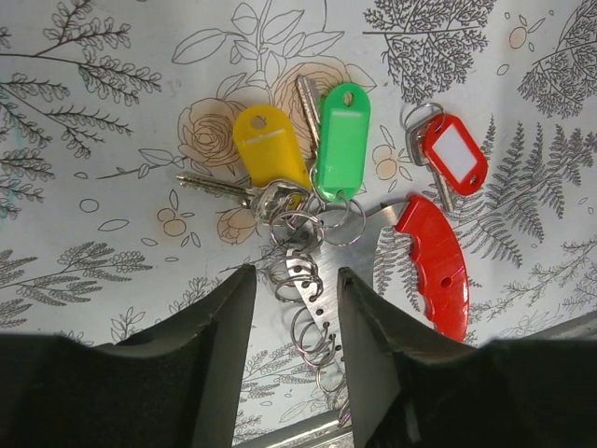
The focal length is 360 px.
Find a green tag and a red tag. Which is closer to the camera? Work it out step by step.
Green tag: at (347, 106), depth ≈ 14.6 cm
Red tag: at (451, 148), depth ≈ 16.9 cm
Depths: 14.6 < 16.9
Answer: green tag
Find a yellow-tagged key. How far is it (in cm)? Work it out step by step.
Position in the image: (264, 135)
Opposite edges: (244, 160), (298, 142)
Size in the image = √((298 - 244)² + (160 - 142)²) = 57 px
Actual size ≈ 2.2 cm
Distance = focal length × actual size / size in the image = 360 × 2.2 / 57 = 13.9 cm
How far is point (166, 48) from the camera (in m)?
0.12
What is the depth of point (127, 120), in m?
0.13
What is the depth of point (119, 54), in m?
0.12
